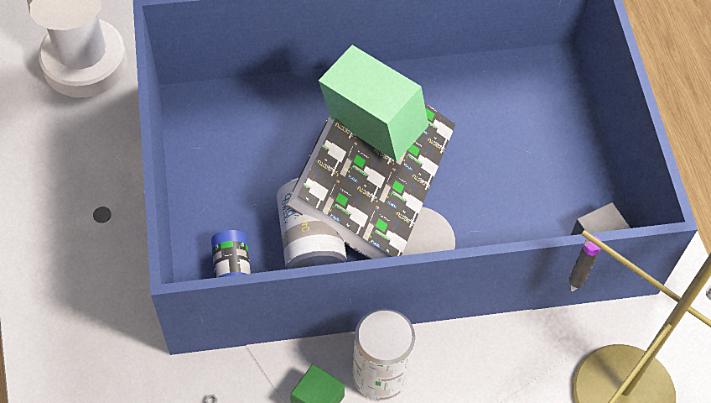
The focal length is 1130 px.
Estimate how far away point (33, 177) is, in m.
1.456
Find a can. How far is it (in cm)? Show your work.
Position in the image: (382, 353)
Endpoints: (354, 352), (412, 356)
Apparent span = sqrt((412 - 354)**2 + (356 - 352)**2) = 58 px
Actual span ~ 6.3 cm
Depth = focal length * actual span / apparent span = 1130 * 6.3 / 58 = 122.7 cm
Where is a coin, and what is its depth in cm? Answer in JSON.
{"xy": [101, 214], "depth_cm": 143.0}
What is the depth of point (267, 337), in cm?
133.9
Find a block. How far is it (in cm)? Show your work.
Position in the image: (375, 102)
Endpoints: (327, 71), (421, 132)
Apparent span = sqrt((421 - 327)**2 + (132 - 71)**2) = 112 px
Actual span ~ 13.4 cm
Depth = focal length * actual span / apparent span = 1130 * 13.4 / 112 = 135.2 cm
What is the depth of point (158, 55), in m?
1.473
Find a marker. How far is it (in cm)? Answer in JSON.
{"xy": [583, 264], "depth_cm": 117.6}
